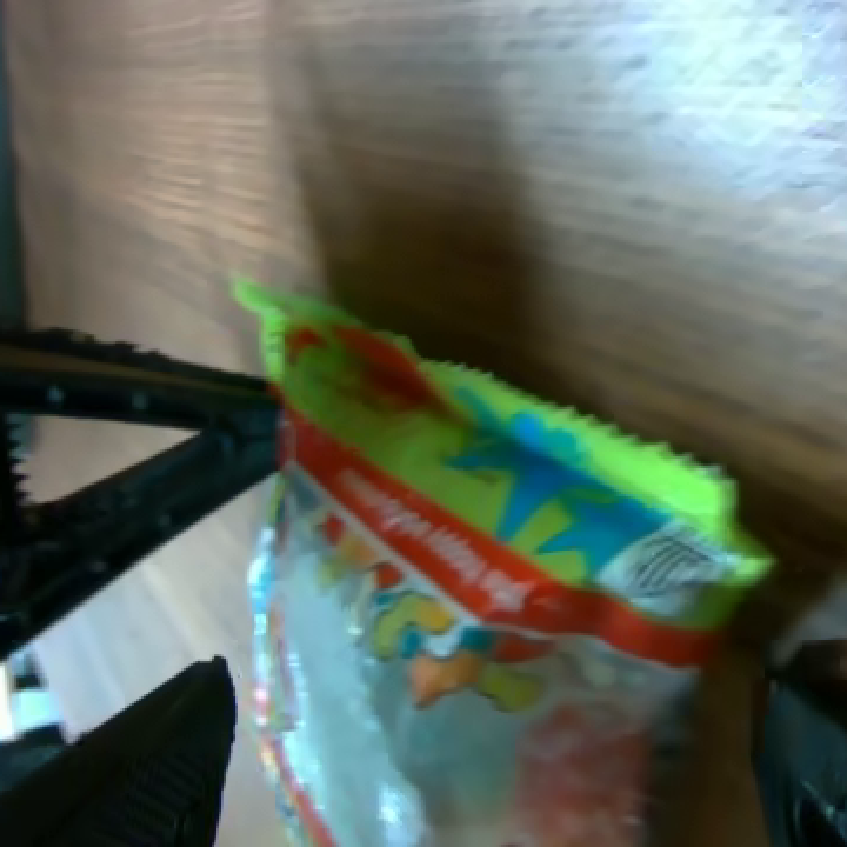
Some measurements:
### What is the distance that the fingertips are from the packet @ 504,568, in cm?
1.8cm

